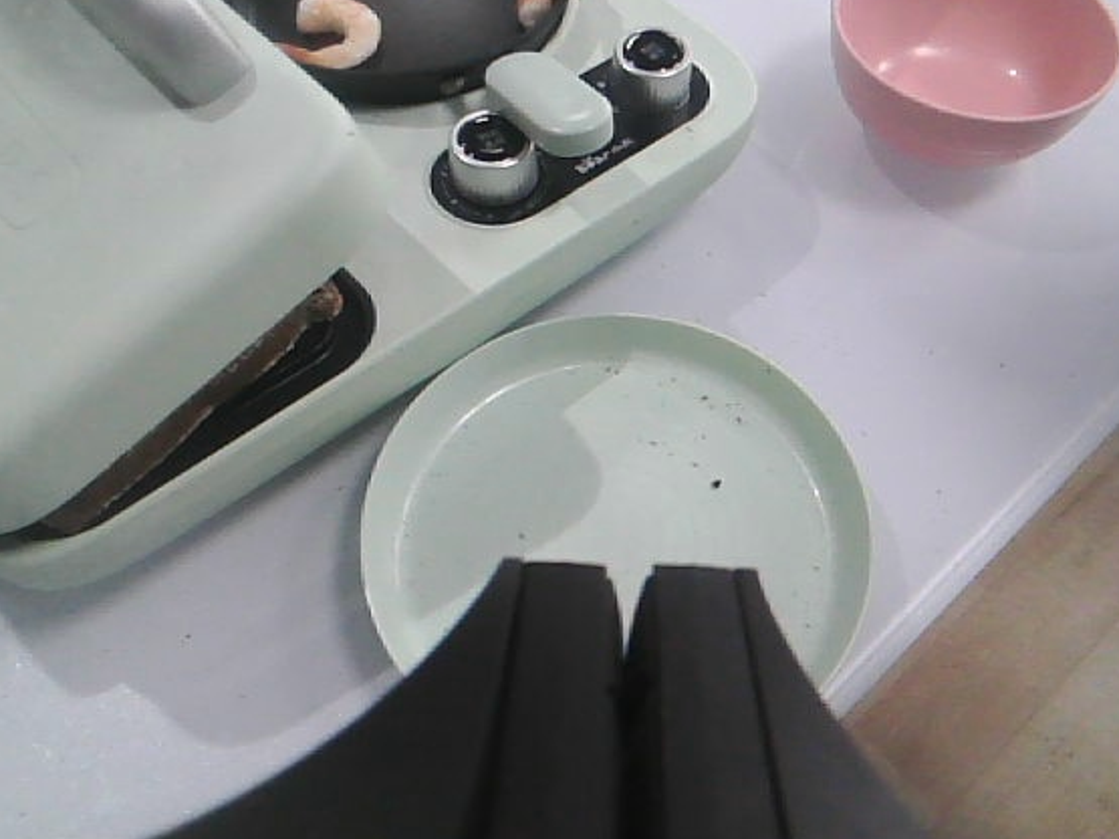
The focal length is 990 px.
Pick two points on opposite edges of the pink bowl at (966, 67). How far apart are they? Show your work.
Real size ≈ 12.7 cm
Edge pixels: (837, 68), (1117, 68)
Apparent size = 1117 - 837 = 280 px
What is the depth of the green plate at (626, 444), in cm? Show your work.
Real size ≈ 18.2 cm
Edge pixels: (370, 488), (866, 507)
Apparent size = √((866 - 370)² + (507 - 488)²) = 496 px
Distance from the camera = focal length × real size / apparent size = 990 × 18.2 / 496 = 36.3 cm
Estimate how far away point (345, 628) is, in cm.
35.1
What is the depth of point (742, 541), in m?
0.372
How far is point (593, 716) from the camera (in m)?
0.086
